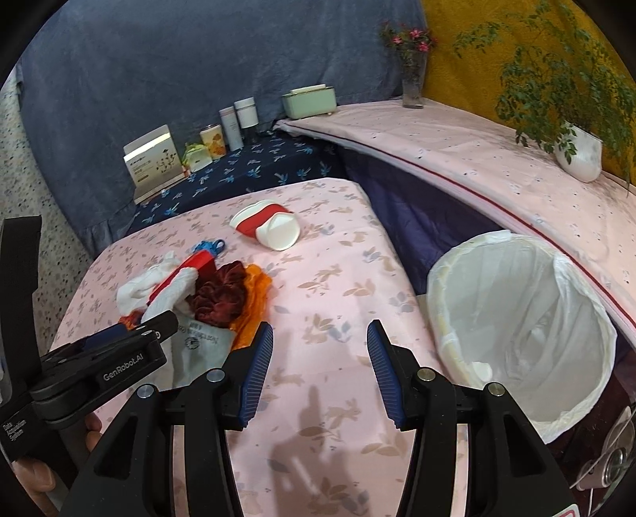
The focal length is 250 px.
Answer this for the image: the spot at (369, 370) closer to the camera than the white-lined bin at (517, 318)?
yes
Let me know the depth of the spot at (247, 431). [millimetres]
168
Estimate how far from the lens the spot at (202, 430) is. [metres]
0.05
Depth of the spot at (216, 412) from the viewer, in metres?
0.06
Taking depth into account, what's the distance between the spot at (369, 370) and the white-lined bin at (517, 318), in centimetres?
30
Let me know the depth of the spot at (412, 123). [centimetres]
63
